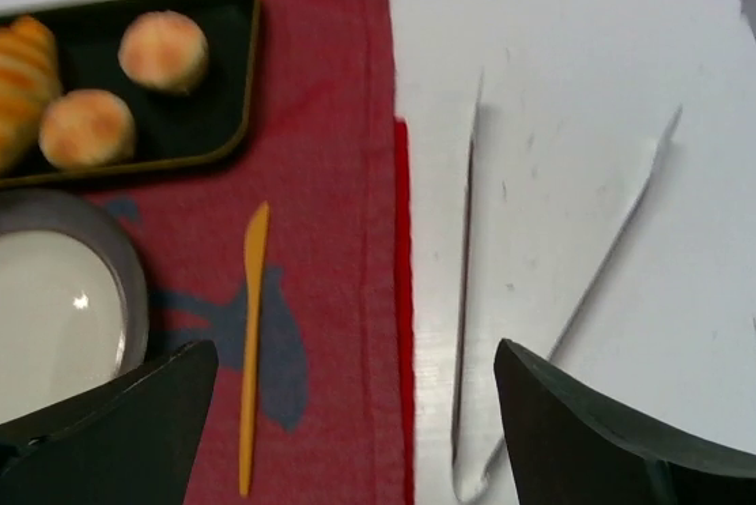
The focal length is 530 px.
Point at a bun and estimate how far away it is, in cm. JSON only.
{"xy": [87, 127], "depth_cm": 36.7}
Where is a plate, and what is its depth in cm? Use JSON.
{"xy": [45, 320], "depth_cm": 35.7}
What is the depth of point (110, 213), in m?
0.386
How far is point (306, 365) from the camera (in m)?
0.329
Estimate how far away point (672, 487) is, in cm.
6.3
